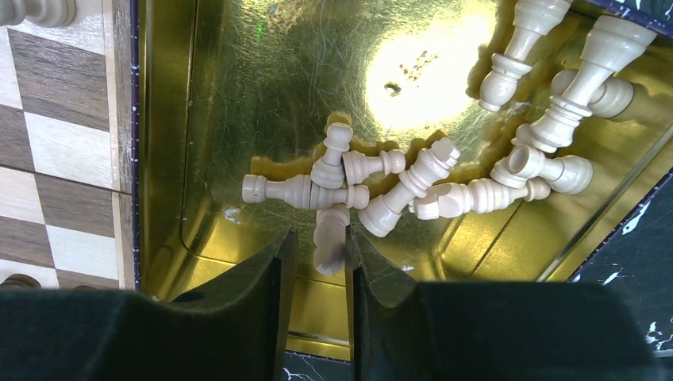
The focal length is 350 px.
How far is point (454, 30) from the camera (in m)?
0.134
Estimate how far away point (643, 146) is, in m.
0.125
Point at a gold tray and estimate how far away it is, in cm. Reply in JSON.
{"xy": [258, 65], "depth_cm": 13.9}
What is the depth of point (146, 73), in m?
0.095
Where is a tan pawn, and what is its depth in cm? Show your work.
Pixel: (484, 196)
Endpoints: (477, 180), (482, 213)
Apparent span = sqrt((482 - 477)^2 + (213 - 180)^2) = 33 px
True span: about 1.6 cm
Distance = focal length * true span / apparent span = 350 * 1.6 / 33 = 17.0 cm
